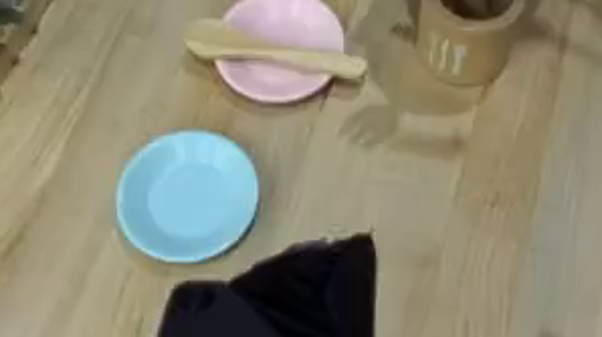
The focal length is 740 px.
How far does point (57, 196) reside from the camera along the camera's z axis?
0.44 meters

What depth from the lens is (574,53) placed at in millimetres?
449

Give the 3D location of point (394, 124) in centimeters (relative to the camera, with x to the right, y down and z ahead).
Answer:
(5.7, -2.6, 43.8)

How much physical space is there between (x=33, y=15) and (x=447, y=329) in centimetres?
31.7

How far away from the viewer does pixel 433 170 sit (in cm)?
42.4

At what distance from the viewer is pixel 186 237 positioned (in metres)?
0.41

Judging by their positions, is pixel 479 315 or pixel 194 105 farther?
pixel 194 105

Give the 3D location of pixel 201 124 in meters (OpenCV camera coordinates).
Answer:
(-0.058, -0.026, 0.448)

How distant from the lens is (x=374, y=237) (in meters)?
0.41

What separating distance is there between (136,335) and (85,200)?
0.282 ft

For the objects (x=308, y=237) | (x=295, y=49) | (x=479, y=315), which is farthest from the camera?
(x=295, y=49)

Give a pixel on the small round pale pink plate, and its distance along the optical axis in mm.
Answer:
[277,77], 449 mm

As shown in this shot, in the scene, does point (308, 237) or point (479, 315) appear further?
point (308, 237)

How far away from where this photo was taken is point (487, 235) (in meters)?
0.41

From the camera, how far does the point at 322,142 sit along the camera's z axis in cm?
43.7

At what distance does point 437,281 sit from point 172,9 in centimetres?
24.1

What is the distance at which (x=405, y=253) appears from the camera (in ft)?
1.33

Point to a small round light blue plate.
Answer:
(186, 198)

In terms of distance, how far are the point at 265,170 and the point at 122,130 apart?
9.0 centimetres
